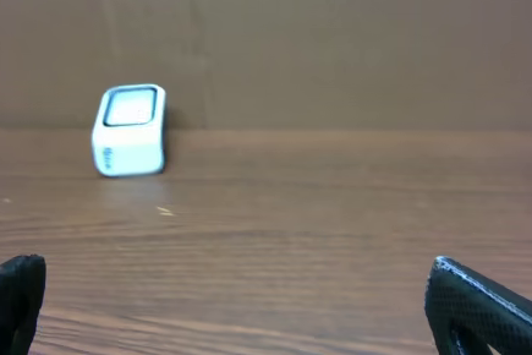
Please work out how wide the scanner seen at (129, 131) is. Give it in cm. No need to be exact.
About 10 centimeters
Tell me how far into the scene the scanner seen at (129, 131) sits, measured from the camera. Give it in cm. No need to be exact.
About 52 centimeters
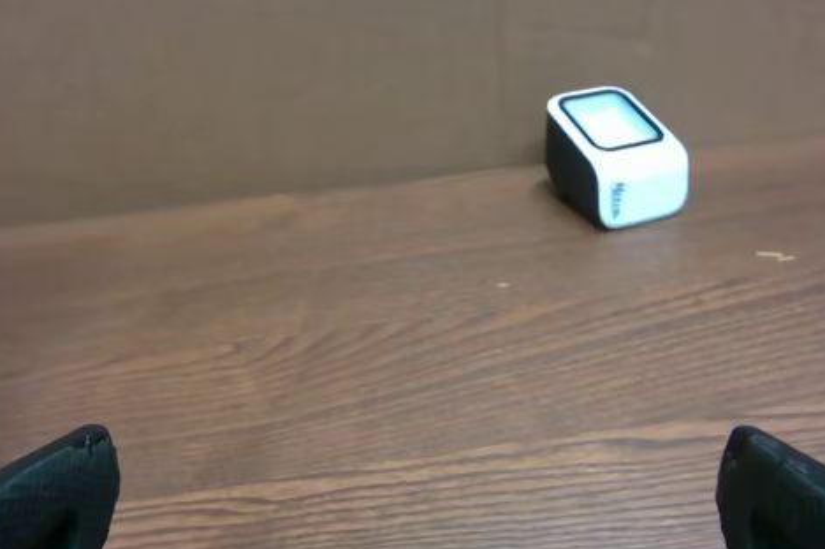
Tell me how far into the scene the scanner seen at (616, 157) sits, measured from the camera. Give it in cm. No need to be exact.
About 47 centimeters
